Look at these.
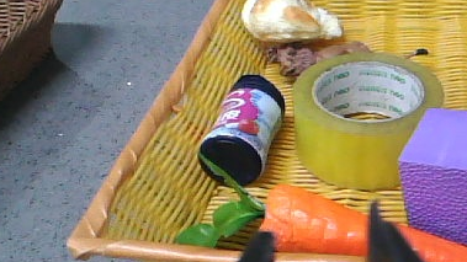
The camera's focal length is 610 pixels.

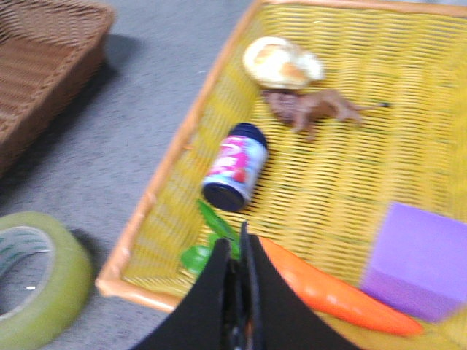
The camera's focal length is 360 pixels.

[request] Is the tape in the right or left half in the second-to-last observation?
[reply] right
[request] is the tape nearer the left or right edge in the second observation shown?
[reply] left
